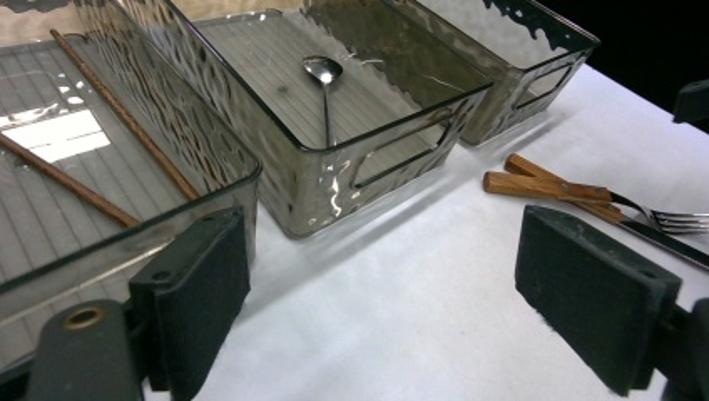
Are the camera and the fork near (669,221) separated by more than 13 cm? Yes
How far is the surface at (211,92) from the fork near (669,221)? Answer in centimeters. 37.4
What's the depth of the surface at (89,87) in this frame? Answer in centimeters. 25.9
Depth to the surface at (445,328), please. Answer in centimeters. 20.5
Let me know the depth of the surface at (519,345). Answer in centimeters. 20.8
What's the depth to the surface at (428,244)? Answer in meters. 0.240
